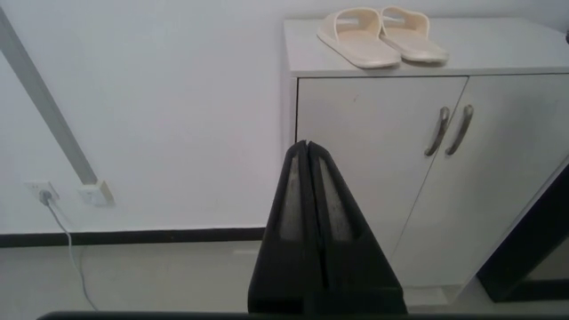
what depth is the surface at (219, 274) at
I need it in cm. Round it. about 89 cm
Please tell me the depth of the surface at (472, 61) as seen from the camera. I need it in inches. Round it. about 16 in
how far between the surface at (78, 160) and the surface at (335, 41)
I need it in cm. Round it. about 69 cm
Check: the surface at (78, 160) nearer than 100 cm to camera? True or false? true
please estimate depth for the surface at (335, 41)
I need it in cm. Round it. about 41 cm
